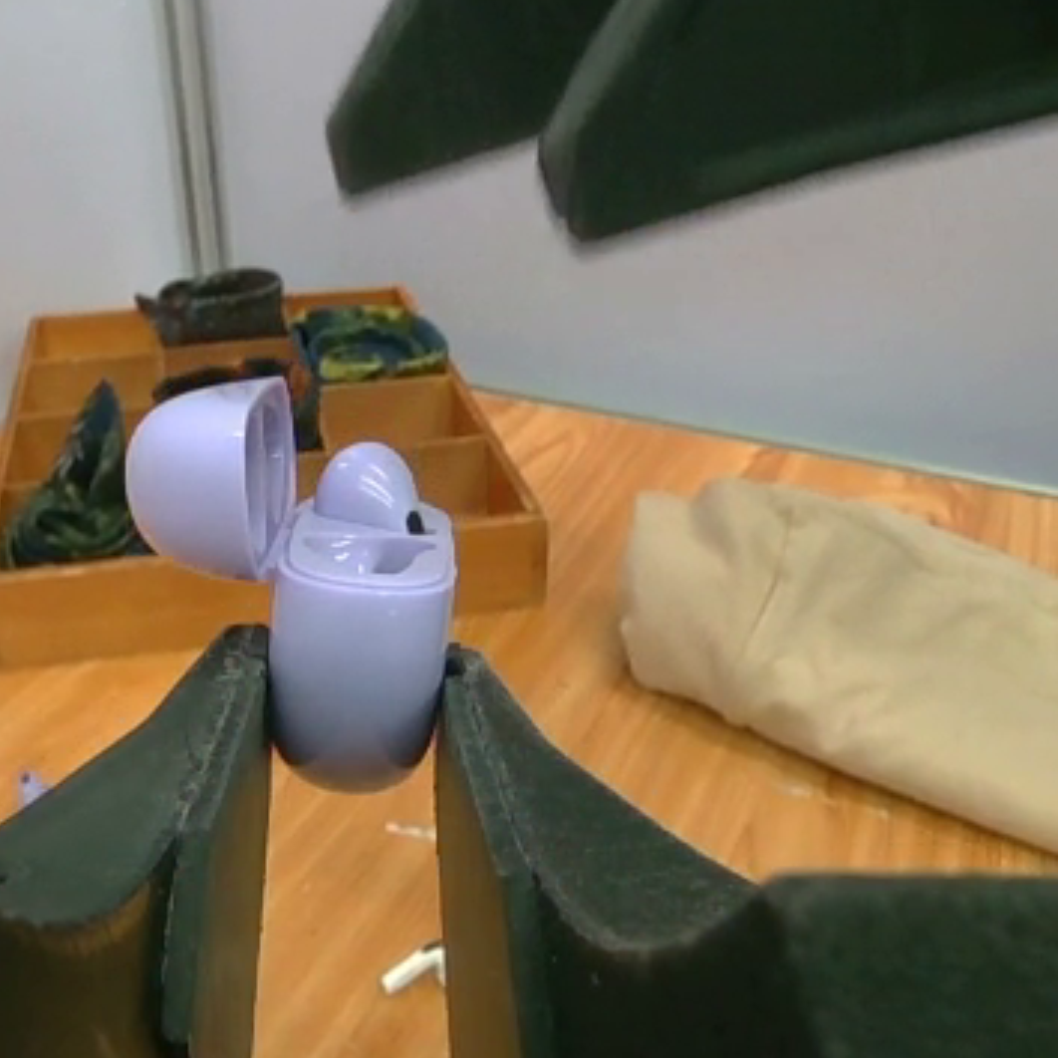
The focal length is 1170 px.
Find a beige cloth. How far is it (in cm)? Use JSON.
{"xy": [895, 650], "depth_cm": 46.1}
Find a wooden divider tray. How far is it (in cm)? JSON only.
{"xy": [124, 605], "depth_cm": 52.4}
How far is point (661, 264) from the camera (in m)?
0.777
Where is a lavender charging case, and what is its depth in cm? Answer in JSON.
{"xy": [357, 560], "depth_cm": 12.9}
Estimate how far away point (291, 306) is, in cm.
81.5
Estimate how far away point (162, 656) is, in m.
0.537
